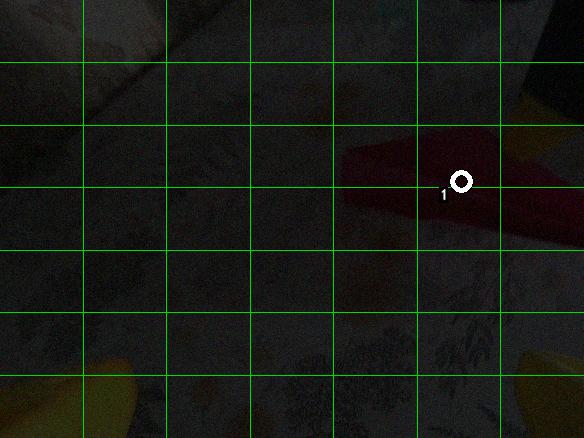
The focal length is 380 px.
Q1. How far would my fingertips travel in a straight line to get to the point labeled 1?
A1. 15.8 centimetres

